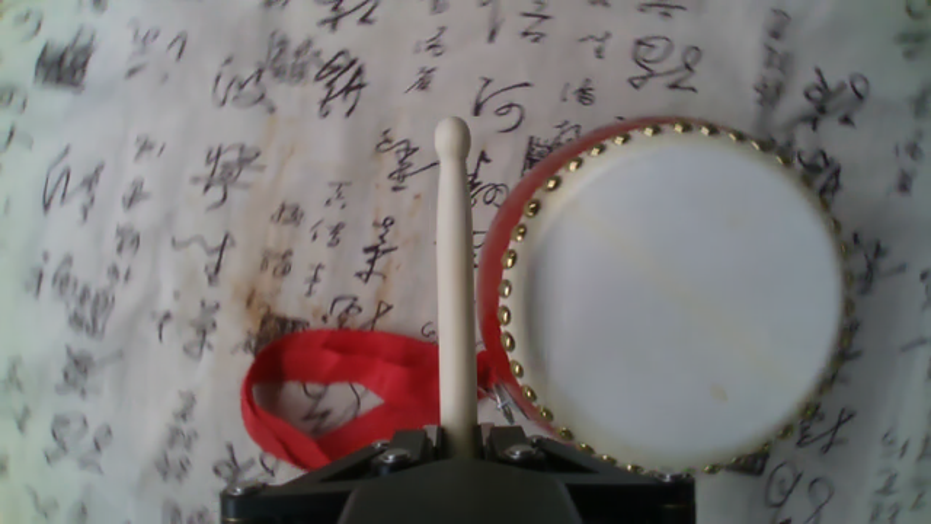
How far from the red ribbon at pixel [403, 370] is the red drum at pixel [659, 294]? 166 mm
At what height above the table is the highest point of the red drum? 114 mm
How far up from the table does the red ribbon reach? 25 mm
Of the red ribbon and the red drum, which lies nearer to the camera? the red drum
